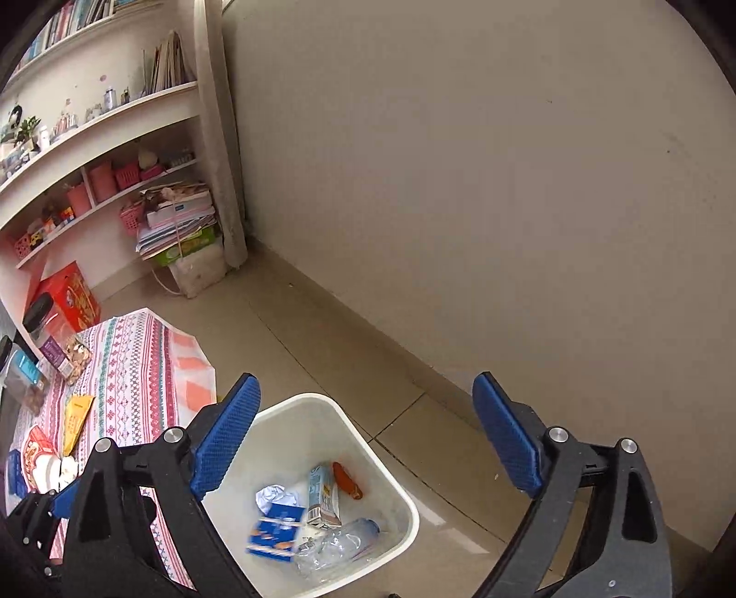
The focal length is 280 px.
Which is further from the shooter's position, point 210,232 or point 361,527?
point 210,232

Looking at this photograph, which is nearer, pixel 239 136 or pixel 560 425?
pixel 560 425

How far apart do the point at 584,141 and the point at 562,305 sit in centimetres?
20.8

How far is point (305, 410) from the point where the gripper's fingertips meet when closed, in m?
0.247

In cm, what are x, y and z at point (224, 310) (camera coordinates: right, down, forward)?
(-48.0, 3.4, 86.4)

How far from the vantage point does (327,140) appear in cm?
50.5

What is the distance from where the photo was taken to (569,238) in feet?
0.881

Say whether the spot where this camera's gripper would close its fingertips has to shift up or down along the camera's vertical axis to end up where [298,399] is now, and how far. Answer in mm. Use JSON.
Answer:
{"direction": "down", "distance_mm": 86}

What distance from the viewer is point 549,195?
0.265 m

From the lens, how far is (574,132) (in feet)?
0.665

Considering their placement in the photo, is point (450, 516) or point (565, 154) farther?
point (450, 516)

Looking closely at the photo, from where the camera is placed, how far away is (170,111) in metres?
0.571

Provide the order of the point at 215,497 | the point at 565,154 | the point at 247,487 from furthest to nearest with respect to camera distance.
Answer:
1. the point at 247,487
2. the point at 215,497
3. the point at 565,154

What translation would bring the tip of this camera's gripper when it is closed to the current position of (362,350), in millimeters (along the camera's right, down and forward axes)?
(-17, 93, 597)

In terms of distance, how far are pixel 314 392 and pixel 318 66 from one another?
71.6 cm

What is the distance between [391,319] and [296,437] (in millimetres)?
332

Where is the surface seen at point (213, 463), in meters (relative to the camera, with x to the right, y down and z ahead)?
(-0.045, 0.047, 0.063)

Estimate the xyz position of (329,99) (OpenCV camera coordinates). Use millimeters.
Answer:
(-75, -387, 442)

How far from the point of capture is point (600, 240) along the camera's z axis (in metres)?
0.237

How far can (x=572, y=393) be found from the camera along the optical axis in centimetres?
33.5

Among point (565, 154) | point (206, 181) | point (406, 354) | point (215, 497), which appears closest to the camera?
point (565, 154)

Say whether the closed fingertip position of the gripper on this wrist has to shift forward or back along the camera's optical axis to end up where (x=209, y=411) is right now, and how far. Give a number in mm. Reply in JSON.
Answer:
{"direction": "back", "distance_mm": 52}

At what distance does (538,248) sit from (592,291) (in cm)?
9.1

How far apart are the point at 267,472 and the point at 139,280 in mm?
1206

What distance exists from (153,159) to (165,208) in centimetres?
26.2

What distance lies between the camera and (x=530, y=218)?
0.978 ft

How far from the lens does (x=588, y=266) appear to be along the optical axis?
0.262m
